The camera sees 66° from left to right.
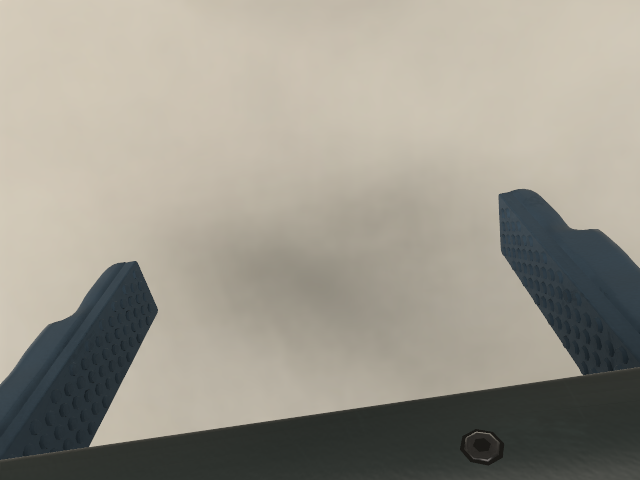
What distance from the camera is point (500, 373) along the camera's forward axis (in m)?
0.275

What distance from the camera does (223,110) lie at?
0.209 metres

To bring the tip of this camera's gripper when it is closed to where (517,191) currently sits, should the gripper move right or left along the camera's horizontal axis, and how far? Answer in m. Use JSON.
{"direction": "right", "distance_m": 0.057}

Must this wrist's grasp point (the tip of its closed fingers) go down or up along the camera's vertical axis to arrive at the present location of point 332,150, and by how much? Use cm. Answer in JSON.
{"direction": "up", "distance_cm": 4.4}

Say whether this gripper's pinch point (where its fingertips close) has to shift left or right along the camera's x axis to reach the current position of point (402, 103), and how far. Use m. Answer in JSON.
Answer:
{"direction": "right", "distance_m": 0.036}

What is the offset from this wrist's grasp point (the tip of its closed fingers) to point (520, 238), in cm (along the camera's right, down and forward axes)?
(5.3, -0.5, -2.6)

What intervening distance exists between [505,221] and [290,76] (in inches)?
4.32

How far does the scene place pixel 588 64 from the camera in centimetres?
19.9

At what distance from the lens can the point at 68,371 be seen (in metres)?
0.112

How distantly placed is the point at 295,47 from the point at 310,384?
180 mm

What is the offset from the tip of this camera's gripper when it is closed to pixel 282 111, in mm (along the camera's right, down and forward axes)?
(-15, -60, 56)

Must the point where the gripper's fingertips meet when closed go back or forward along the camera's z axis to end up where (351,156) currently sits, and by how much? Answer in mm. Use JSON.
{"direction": "forward", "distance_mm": 65}

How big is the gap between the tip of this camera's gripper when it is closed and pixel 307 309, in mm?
108

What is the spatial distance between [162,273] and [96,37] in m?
0.111

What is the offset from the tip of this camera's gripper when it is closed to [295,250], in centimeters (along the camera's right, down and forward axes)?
(-1.1, 0.0, 8.7)

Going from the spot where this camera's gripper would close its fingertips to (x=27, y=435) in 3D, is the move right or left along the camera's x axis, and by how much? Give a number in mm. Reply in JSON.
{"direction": "left", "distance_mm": 57}

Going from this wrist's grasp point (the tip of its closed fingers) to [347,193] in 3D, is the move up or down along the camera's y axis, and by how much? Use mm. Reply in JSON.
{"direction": "up", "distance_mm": 26}

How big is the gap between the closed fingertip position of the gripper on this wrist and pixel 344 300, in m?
0.105

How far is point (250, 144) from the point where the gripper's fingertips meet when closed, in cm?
8.4

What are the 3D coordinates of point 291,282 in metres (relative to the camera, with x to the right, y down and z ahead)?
(-0.014, 0.022, 0.249)
